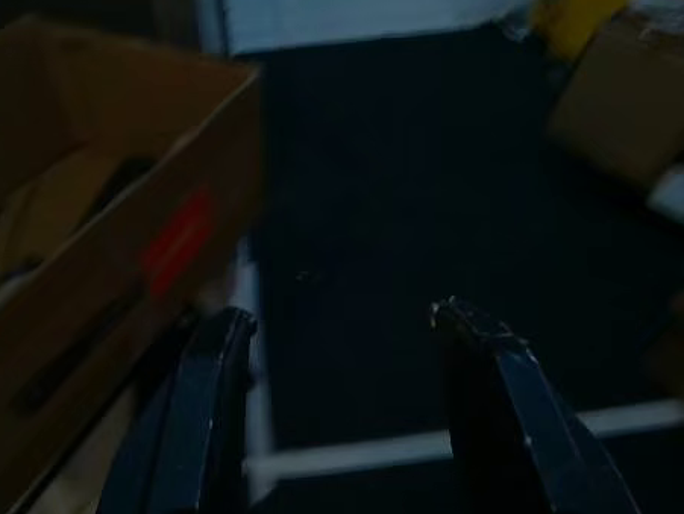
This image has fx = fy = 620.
In this image, the surface at (214, 258) is behind the surface at (203, 143) by roughly 8.9 cm.
The distance between the lens and the surface at (176, 2) is 76.5 cm.
When the surface at (680, 393) and the surface at (21, 302) are compared by camera distance, the farther is the surface at (680, 393).
How much farther the surface at (258, 425) is than the surface at (116, 335) from the camera: 42.9 cm.
Measured point to point, the surface at (680, 393) and the surface at (176, 2) are 88.0 cm apart.
